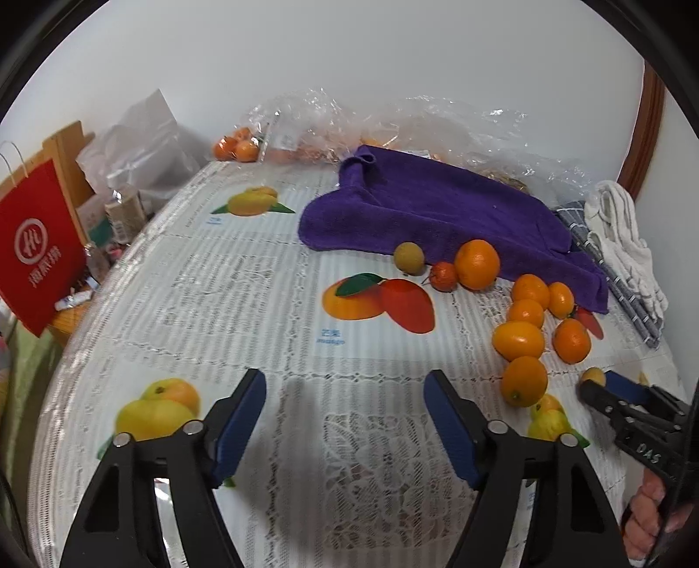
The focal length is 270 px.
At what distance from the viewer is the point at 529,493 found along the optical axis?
10.1cm

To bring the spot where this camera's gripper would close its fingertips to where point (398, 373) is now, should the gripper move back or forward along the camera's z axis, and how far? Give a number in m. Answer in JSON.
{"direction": "forward", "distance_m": 0.025}

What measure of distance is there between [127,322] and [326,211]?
179 mm

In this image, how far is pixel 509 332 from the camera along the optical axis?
0.163m

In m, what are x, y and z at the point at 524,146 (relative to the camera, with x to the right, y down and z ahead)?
(0.324, -0.286, 0.346)

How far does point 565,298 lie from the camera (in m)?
0.198

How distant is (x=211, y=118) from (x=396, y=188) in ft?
1.358

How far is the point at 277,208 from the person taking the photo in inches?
10.30

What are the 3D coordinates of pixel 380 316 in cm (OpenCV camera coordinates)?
(2.4, 0.9, 18.4)

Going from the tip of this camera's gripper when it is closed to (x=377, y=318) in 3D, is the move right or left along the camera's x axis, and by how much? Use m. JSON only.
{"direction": "right", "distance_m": 0.022}

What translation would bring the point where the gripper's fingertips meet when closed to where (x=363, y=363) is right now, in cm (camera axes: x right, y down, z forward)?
(1.1, 0.1, 2.7)

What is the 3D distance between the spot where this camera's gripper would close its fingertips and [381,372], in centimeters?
3.3

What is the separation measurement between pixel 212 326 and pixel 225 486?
0.326 ft

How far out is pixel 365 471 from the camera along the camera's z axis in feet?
0.373

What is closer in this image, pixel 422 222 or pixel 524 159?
pixel 422 222

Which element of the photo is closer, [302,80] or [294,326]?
[294,326]

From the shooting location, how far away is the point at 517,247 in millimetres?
215

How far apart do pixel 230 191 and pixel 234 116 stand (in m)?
0.279

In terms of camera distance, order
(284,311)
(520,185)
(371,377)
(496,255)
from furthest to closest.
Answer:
1. (520,185)
2. (496,255)
3. (284,311)
4. (371,377)

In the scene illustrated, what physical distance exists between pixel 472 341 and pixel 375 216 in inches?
4.88

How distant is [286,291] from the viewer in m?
0.188

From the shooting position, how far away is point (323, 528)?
9.1 centimetres

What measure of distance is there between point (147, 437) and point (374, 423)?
0.123 metres

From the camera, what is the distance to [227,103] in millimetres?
379

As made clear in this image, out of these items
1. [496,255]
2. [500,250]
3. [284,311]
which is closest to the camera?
[284,311]

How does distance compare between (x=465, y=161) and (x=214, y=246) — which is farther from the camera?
(x=465, y=161)

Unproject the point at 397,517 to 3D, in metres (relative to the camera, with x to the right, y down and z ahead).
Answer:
(0.025, 0.103, 0.097)
